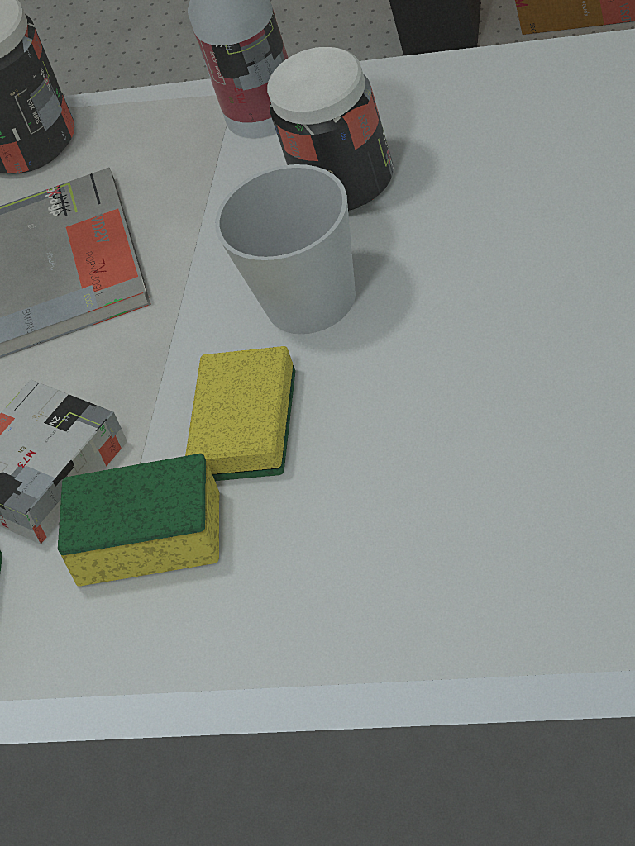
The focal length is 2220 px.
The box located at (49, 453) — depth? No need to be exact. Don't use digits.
One hundred forty centimetres
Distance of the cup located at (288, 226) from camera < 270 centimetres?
Yes
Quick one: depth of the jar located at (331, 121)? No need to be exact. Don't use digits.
One hundred forty-seven centimetres
